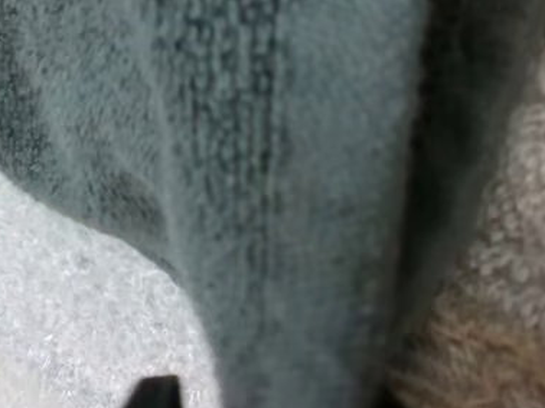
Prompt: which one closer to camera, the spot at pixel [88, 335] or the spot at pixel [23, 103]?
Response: The spot at pixel [23, 103].

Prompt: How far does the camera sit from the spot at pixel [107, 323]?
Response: 0.250 metres.

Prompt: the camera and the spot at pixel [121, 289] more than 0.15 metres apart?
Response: Yes.

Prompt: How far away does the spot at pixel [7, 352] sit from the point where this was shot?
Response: 0.344 metres.

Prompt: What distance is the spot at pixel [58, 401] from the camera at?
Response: 0.316 metres.

